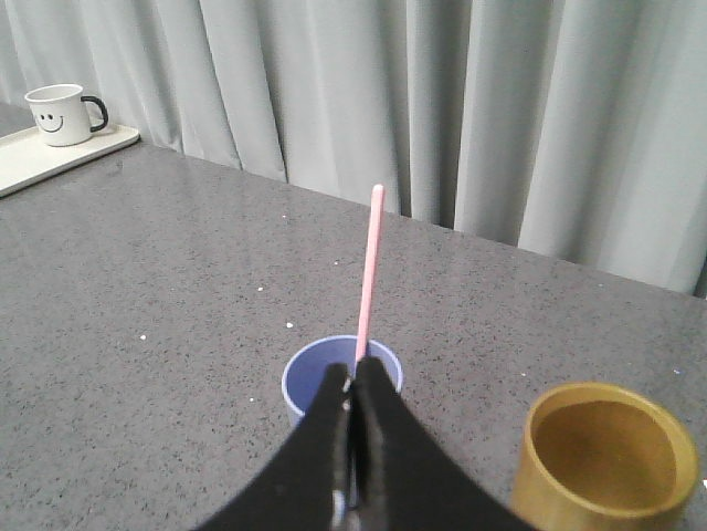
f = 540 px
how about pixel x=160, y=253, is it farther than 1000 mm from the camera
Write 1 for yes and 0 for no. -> 0
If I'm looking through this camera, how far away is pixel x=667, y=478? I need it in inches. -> 10.7
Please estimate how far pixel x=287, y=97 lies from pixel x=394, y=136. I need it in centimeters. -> 17.6
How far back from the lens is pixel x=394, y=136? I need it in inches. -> 27.9
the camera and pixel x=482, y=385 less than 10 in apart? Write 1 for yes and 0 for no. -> 0
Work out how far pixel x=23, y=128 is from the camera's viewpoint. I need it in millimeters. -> 1088
